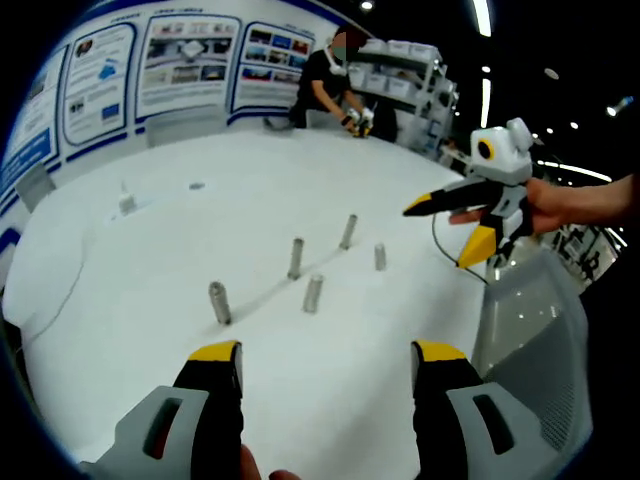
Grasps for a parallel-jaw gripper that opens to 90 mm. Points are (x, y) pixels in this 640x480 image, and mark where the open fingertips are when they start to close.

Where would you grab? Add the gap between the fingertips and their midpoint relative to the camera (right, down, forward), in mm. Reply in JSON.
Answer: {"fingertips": [[368, 255], [389, 258]], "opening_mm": 36, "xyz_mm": [90, 20, 333]}

